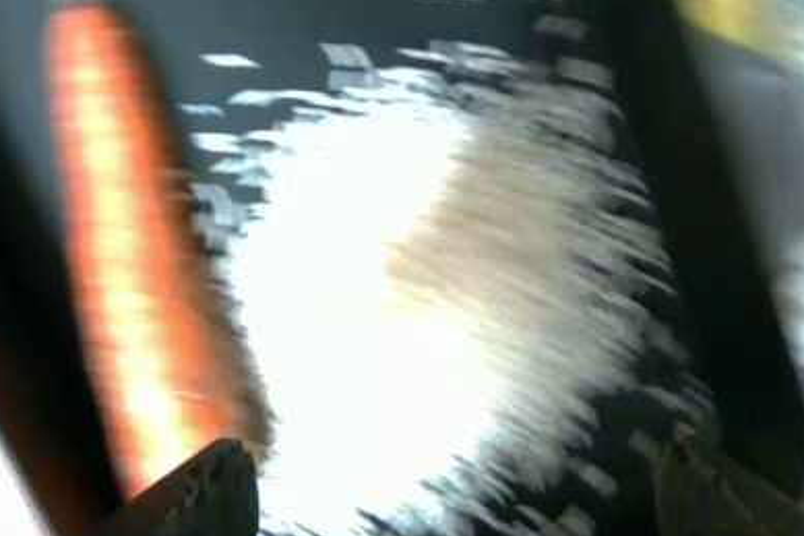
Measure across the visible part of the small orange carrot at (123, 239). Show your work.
Real size ≈ 3.0 cm
Edges: (68, 256), (187, 221)
Size in the image = √((187 - 68)² + (256 - 221)²) = 124 px
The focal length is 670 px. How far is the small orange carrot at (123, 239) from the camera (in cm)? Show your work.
Depth = focal length · real size / size in the image = 670 · 3.0 / 124 = 16.2 cm
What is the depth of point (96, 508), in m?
0.17
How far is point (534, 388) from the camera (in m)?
0.21
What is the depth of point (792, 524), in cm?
6.7
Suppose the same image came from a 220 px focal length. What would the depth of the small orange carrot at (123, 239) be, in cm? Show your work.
Depth = focal length · real size / size in the image = 220 · 3.0 / 124 = 5.3 cm
